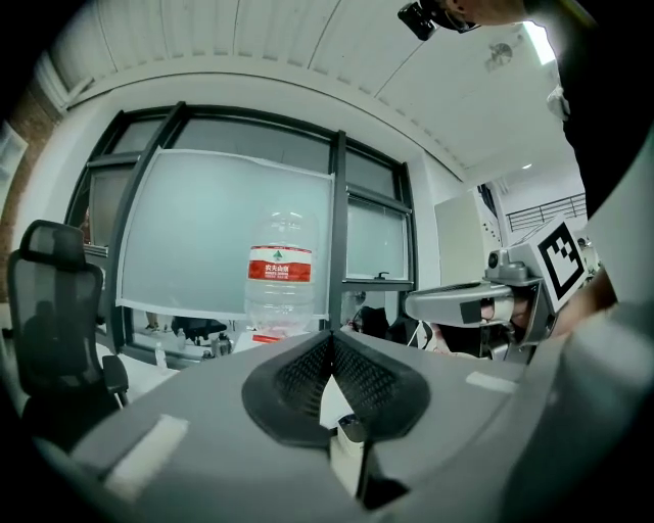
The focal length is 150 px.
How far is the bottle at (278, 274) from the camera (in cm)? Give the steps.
Actual size ≈ 19.7 cm
Opposite edges: (248, 273), (313, 276)
Apparent size = √((313 − 248)² + (276 − 273)²) = 65 px
Depth = focal length × actual size ÷ apparent size = 150 × 19.7 ÷ 65 = 45.5 cm
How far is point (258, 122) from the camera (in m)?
1.105
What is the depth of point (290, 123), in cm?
117.6
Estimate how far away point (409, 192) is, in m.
1.581
